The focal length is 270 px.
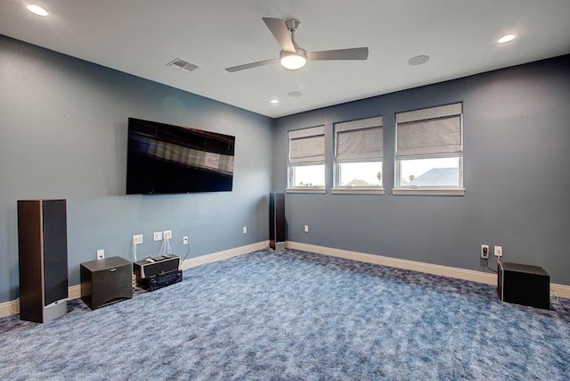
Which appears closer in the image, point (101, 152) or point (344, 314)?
point (344, 314)

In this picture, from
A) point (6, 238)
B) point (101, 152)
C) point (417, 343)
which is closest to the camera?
point (417, 343)

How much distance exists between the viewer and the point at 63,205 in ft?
8.57

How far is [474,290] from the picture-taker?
10.2 ft

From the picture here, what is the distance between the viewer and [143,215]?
11.7ft

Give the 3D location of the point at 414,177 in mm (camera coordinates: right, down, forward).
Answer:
(1934, -199, 4012)

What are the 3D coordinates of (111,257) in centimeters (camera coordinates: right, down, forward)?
(-205, 79, 319)

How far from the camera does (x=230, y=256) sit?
182 inches

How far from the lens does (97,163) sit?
10.3 feet

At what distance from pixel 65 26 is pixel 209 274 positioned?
308 cm

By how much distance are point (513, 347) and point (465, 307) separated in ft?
2.17

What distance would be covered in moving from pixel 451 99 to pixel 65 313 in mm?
5049

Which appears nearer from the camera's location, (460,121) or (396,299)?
(396,299)

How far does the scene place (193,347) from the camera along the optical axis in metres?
2.06

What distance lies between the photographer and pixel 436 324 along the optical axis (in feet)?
7.82

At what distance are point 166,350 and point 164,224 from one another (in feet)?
6.77

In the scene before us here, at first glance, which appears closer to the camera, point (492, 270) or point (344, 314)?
point (344, 314)

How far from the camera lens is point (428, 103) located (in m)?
3.77

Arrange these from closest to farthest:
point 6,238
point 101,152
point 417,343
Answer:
point 417,343 → point 6,238 → point 101,152

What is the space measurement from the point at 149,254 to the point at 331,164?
318 cm

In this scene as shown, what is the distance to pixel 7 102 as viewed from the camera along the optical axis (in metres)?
2.57

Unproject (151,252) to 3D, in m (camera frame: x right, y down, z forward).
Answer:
(-1.81, 0.85, 3.65)

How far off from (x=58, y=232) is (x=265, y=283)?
7.28 ft
